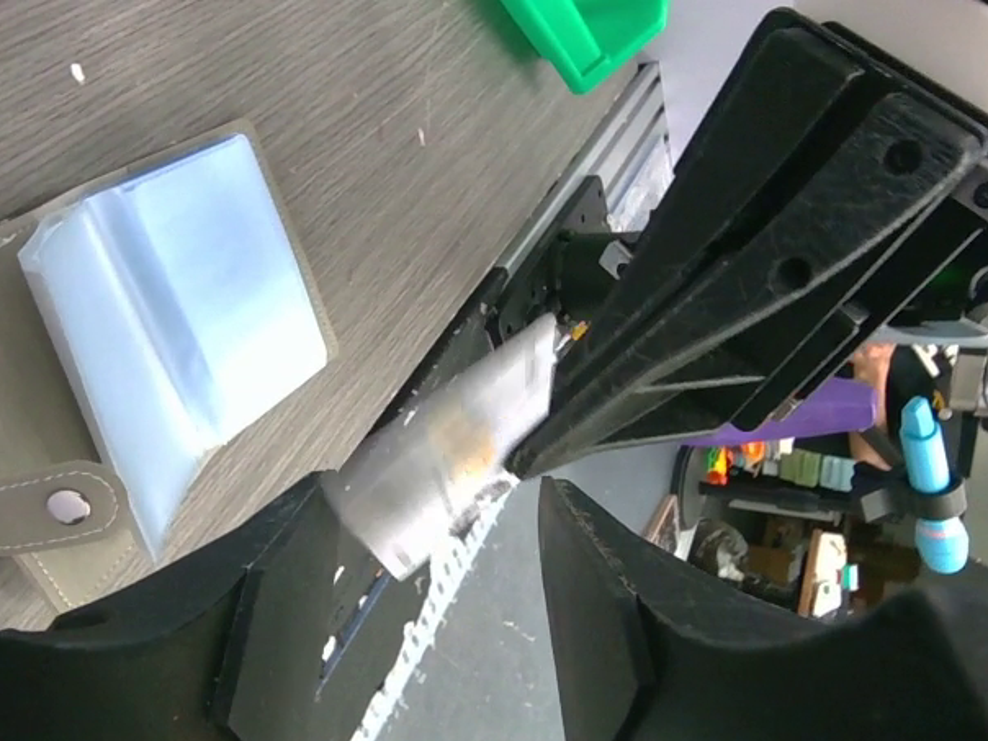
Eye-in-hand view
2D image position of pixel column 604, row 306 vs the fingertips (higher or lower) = higher
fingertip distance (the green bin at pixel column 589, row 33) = 37.6 centimetres
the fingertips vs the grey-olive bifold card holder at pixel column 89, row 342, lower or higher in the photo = lower
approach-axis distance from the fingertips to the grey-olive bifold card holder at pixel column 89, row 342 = 5.0 centimetres
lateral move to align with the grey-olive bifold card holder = 9.2 centimetres left
